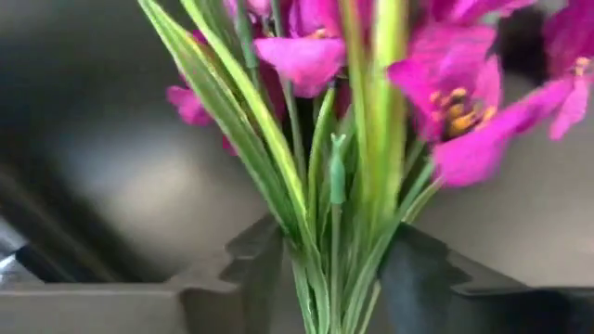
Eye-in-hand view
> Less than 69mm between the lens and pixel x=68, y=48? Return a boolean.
false
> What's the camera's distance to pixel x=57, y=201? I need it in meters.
about 0.113m
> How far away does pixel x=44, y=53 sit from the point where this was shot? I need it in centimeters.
about 9.0cm
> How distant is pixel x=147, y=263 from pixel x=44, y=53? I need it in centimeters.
about 8.3cm
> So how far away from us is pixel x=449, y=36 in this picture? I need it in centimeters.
about 7.1cm
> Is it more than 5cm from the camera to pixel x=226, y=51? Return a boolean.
true
